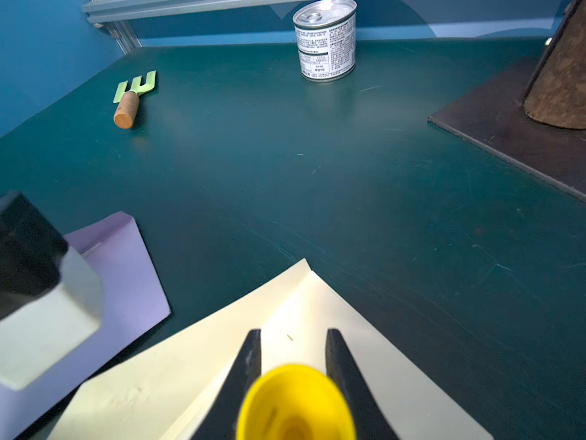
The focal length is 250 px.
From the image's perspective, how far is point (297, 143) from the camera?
265 mm

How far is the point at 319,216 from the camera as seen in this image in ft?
0.678

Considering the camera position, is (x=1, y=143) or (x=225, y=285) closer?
(x=225, y=285)

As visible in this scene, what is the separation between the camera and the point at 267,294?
6.91 inches

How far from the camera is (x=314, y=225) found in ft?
0.665

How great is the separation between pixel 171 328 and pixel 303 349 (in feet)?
0.305

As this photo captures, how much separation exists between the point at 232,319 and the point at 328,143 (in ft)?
0.599

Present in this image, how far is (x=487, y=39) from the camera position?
0.324 m

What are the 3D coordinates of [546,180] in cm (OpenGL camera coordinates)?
(19.4, 2.8, -19.2)

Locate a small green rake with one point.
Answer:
(134,88)

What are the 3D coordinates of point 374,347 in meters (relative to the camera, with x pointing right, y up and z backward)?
(0.047, -0.067, -0.147)

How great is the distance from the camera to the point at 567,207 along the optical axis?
0.178 m

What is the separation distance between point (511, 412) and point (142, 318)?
0.222 m

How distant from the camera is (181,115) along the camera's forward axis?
13.60 inches

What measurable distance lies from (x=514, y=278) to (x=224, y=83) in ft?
1.348

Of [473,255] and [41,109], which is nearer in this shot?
[473,255]

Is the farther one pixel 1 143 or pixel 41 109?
pixel 41 109

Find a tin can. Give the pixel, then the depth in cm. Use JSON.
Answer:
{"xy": [327, 41], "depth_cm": 29.6}

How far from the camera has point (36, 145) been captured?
37.5 cm
